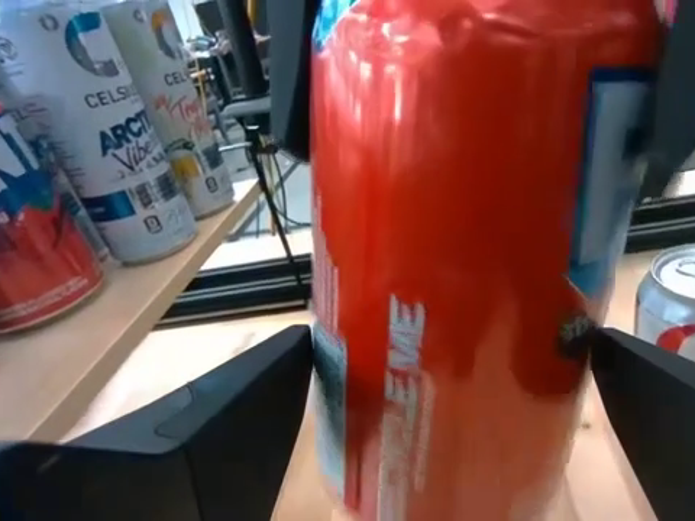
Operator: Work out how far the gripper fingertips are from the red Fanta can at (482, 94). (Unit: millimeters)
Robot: 62
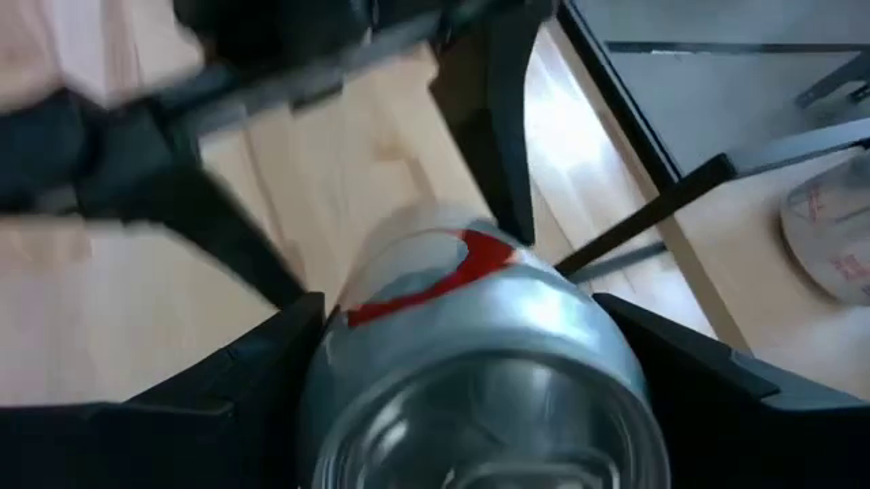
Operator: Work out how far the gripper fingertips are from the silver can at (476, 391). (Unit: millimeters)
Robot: 43
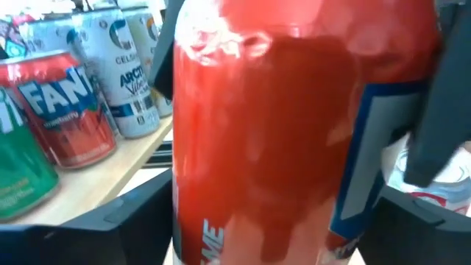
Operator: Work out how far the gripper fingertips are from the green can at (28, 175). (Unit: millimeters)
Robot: 211
